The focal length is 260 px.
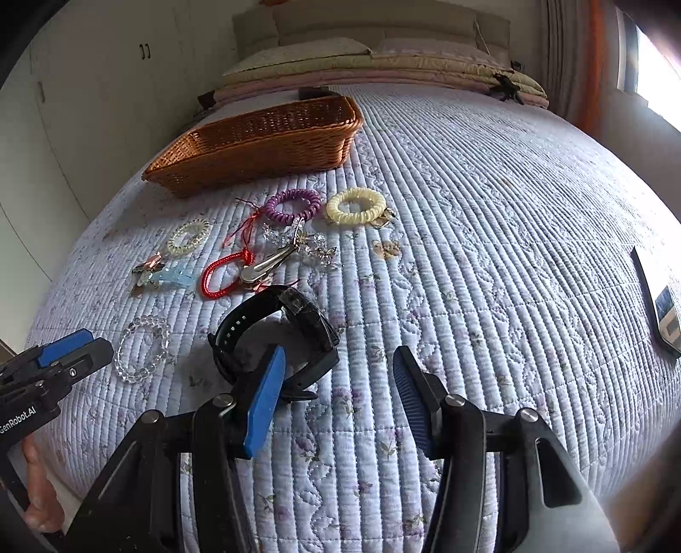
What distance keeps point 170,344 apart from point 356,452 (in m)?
0.15

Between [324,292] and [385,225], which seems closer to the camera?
[324,292]

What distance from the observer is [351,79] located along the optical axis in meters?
0.89

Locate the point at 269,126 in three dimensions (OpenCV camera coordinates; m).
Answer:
(-0.113, -0.252, 0.358)

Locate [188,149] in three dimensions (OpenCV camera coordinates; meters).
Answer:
(-0.248, -0.219, 0.338)

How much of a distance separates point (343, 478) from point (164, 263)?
23.8 centimetres

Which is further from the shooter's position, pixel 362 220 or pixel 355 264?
pixel 362 220

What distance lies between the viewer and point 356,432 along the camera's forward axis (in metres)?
0.12

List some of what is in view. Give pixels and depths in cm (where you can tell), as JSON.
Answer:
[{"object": "phone", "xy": [657, 297]}, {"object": "black watch", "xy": [277, 335], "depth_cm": 15.9}]

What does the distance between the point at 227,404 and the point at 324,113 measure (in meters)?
0.42

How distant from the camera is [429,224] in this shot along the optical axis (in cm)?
21.2

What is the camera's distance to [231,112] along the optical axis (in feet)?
2.37

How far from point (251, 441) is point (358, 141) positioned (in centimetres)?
39.0

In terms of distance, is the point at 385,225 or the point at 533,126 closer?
the point at 385,225

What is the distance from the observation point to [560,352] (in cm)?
12.6

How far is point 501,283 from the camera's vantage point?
16.7 cm

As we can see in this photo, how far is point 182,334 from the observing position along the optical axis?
16.4 centimetres

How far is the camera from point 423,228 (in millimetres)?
209
